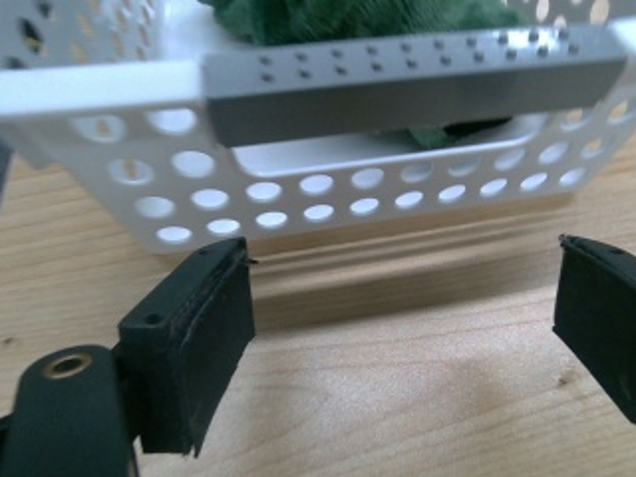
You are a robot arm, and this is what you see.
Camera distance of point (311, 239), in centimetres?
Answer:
14.8
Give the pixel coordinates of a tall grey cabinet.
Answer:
Not in frame.
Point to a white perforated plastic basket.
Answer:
(336, 187)
